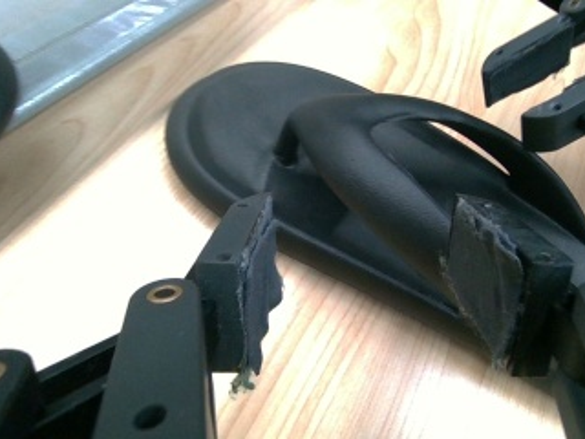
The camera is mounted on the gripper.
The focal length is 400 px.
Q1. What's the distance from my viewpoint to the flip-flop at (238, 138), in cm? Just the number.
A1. 20.2

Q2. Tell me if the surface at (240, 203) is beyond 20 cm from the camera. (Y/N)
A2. N

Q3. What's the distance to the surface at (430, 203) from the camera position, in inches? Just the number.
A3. 5.3

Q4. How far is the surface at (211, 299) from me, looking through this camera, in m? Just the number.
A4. 0.078

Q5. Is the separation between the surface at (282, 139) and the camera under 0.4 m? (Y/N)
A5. Y

